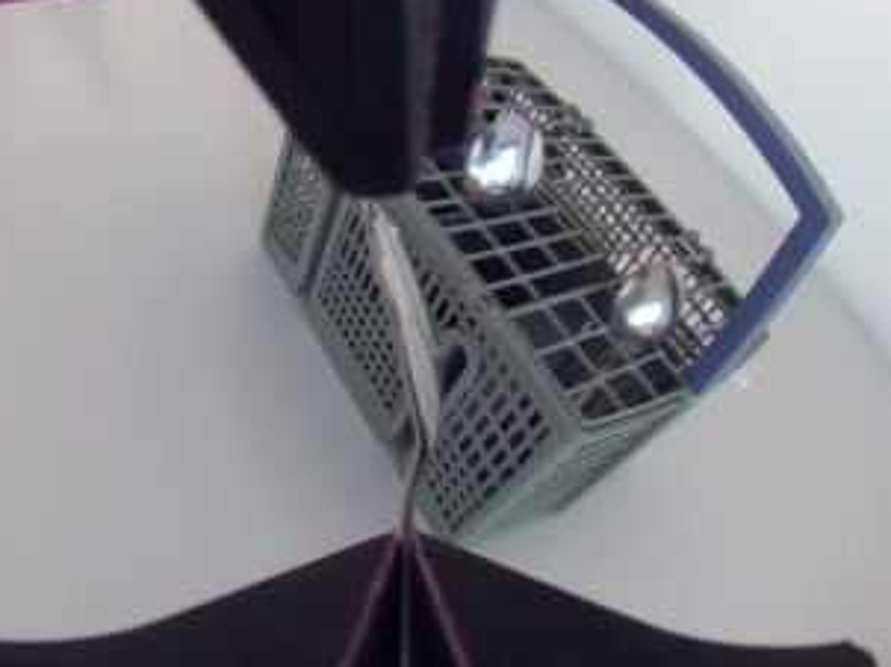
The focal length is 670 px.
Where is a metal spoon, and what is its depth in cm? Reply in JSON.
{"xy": [508, 143], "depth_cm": 25.6}
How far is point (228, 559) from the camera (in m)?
0.268
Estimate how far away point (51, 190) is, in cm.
34.8
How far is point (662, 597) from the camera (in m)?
0.326
